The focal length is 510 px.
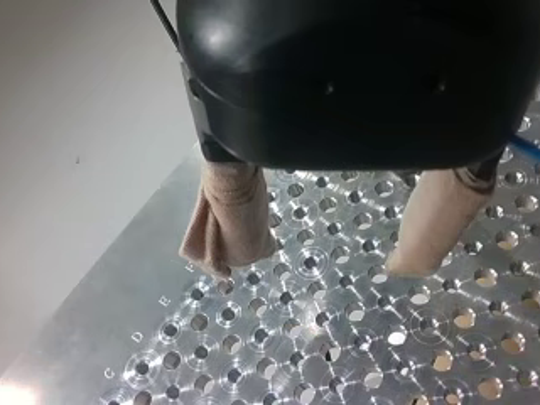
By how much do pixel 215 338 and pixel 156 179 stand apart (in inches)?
40.19

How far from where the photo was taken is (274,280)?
0.238 meters

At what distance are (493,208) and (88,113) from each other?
1.328m

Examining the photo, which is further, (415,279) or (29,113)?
(29,113)

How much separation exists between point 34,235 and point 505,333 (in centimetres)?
122.4

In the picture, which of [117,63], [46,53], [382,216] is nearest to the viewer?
[382,216]

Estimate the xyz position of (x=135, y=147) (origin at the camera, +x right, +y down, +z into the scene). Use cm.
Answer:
(-32.6, -13.3, 128.6)

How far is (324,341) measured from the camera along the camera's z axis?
0.707ft

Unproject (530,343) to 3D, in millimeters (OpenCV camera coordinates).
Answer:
(100, 54, 190)

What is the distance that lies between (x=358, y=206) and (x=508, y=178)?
70 mm

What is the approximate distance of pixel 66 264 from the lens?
1171mm

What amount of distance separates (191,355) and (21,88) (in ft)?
5.014

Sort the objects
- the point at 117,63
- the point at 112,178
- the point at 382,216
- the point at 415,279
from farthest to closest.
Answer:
1. the point at 117,63
2. the point at 112,178
3. the point at 382,216
4. the point at 415,279

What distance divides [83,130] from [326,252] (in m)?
1.257

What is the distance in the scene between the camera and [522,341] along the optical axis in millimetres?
192

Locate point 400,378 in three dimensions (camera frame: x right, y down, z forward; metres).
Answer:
(0.052, 0.070, 0.199)

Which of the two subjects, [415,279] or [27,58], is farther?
[27,58]

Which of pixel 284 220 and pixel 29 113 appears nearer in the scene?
pixel 284 220

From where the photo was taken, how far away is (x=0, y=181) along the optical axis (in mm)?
1367

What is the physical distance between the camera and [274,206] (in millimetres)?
259

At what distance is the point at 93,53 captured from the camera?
1.529 meters

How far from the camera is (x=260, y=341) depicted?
0.224m

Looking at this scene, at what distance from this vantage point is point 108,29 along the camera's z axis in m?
1.568
